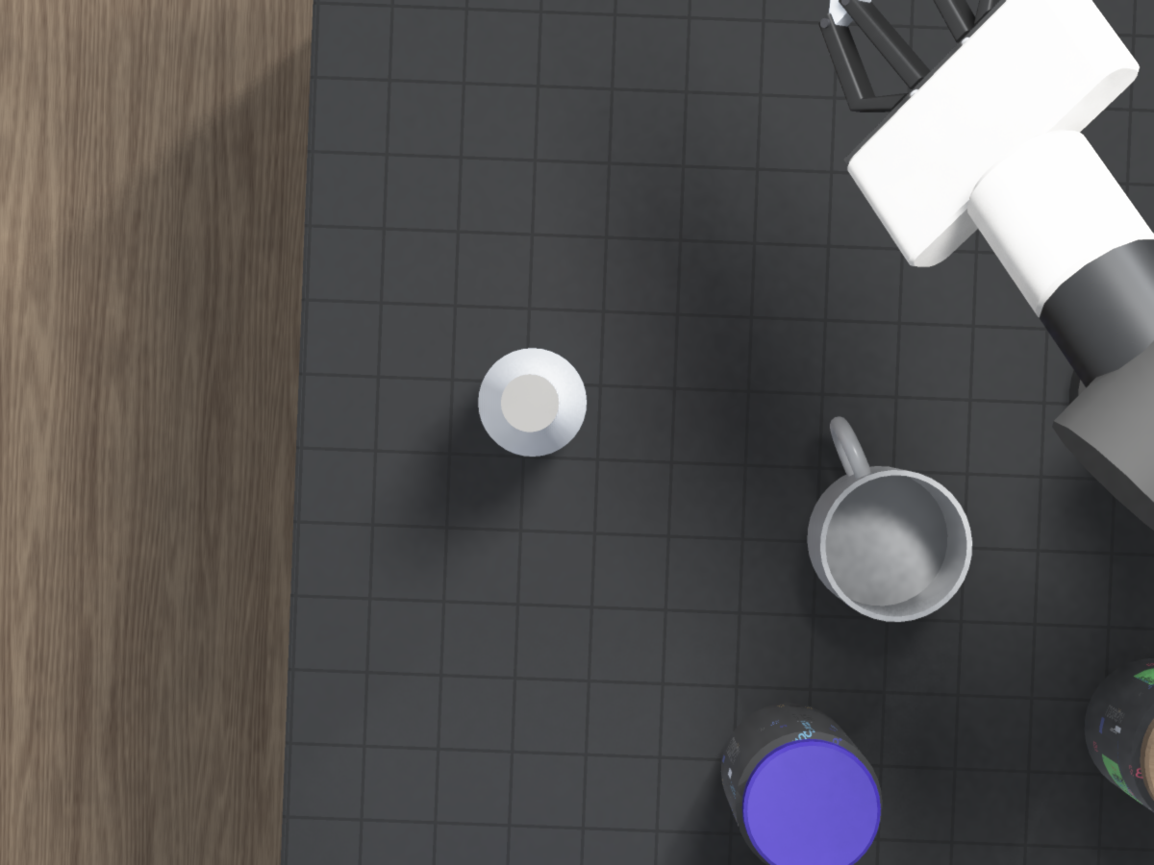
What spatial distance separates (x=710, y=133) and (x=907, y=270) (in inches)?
5.77

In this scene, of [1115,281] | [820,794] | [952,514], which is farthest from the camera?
[952,514]

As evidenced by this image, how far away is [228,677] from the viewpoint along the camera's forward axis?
237.9 centimetres

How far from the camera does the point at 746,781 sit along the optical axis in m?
1.382

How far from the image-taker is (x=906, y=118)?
1103 millimetres

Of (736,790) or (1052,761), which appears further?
(1052,761)

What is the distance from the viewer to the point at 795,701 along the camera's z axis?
59.76 inches

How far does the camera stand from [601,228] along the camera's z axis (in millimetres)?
1513

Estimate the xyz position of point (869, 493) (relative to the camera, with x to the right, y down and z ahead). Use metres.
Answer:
(0.178, 0.037, 1.512)

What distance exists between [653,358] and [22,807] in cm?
111.6

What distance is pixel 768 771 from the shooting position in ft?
4.479

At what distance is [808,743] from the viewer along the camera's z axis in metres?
1.366

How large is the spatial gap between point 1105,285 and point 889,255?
0.492 m

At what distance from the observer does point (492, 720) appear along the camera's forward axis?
1.517 metres

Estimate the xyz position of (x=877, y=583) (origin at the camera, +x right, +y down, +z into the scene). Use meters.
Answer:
(0.183, 0.092, 1.513)

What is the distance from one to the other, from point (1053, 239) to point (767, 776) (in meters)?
0.434

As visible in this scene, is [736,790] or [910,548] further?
[910,548]
